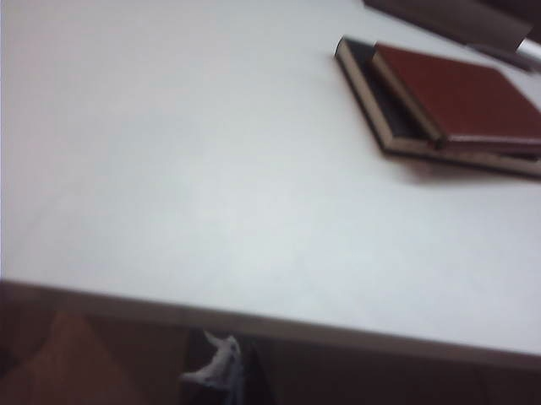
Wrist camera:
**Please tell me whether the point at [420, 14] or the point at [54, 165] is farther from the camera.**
the point at [420, 14]

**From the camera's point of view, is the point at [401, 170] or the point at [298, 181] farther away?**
the point at [401, 170]

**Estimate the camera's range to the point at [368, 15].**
61 cm

